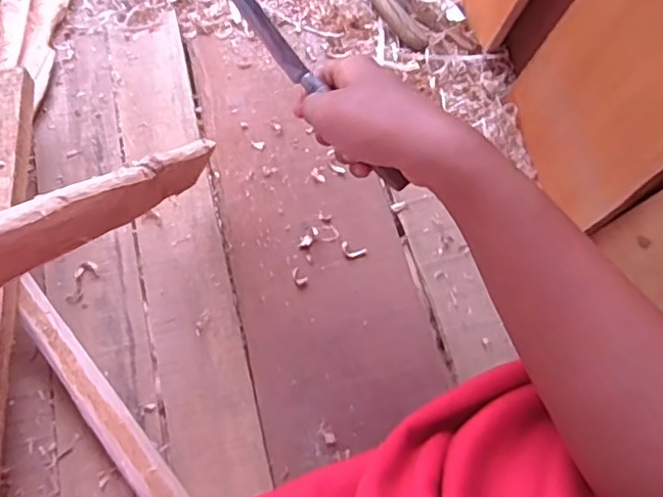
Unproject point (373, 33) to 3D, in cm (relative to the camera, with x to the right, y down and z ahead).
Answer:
(4.8, -25.3, 69.2)

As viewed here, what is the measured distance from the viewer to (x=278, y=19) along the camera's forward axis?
696 mm

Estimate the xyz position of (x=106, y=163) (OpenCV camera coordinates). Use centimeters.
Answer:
(-24.2, -9.2, 62.4)

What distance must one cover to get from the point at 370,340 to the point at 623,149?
11.01 inches

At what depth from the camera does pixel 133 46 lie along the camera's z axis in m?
0.671

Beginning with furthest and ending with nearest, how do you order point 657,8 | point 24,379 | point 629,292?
point 24,379 > point 657,8 > point 629,292

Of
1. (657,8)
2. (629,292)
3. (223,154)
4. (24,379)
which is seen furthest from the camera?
(223,154)

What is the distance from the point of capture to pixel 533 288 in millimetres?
366

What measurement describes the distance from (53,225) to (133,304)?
367 millimetres

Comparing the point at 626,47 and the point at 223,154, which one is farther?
the point at 223,154

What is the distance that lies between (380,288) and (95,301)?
27.7 cm

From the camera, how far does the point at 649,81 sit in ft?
1.630

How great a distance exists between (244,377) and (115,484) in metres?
0.139

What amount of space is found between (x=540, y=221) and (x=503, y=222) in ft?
0.064

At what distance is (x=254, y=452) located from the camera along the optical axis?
0.556 m

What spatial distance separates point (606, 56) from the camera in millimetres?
524

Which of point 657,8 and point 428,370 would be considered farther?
point 428,370

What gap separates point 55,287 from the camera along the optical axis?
0.575 metres

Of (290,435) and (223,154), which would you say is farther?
(223,154)

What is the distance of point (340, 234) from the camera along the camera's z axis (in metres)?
0.629

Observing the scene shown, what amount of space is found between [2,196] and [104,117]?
6.52 inches

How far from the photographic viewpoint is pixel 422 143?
0.362 metres

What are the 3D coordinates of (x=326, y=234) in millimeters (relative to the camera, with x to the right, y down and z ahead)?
(-8, -17, 627)
